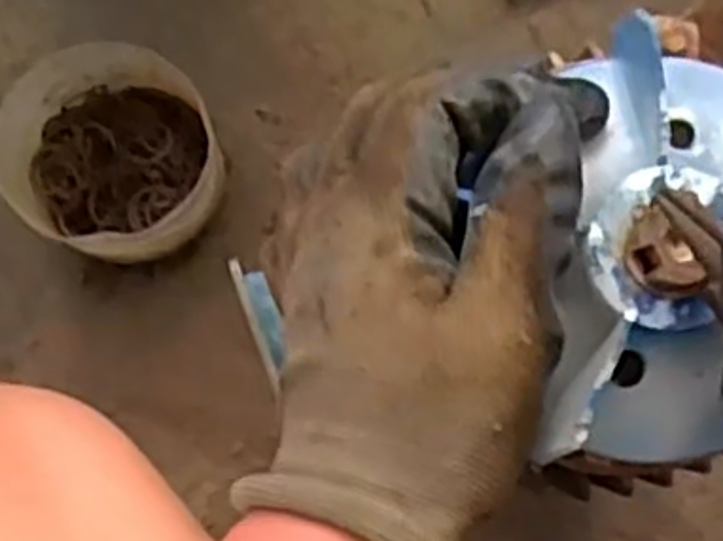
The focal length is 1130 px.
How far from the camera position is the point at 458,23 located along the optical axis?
0.744 metres

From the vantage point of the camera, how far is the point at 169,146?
0.701 m

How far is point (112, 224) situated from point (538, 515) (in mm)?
325

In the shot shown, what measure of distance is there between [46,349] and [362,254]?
1.476 ft

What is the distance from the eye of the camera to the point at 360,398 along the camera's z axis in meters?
0.311

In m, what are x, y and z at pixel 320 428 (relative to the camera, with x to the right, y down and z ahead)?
(-0.012, 0.045, 0.324)

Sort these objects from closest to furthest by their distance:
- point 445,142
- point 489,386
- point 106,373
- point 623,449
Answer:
1. point 489,386
2. point 445,142
3. point 623,449
4. point 106,373

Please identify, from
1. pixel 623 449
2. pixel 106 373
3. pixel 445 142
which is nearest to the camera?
pixel 445 142

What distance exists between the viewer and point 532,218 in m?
0.313

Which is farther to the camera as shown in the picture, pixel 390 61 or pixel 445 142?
pixel 390 61

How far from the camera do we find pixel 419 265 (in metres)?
0.317

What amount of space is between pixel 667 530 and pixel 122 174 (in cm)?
40.3

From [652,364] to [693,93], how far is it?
86mm

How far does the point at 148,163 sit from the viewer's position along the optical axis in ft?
2.283

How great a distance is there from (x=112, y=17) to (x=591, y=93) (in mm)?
468

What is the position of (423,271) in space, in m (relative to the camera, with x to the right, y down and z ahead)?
(0.017, 0.000, 0.317)

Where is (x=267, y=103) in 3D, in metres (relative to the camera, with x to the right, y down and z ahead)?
(-0.062, -0.110, 0.752)

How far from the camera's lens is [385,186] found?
1.080ft

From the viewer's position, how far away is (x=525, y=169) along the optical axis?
1.054 ft

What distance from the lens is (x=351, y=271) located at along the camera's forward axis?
0.323 m

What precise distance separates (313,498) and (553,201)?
106mm

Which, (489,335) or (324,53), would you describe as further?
(324,53)

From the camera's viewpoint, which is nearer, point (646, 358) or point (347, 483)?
point (347, 483)
